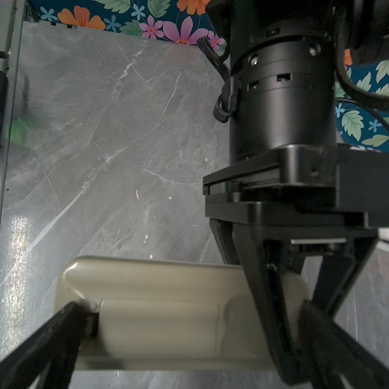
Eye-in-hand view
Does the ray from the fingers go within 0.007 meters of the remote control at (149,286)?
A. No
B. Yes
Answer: A. No
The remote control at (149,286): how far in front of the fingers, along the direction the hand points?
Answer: 1.1 centimeters
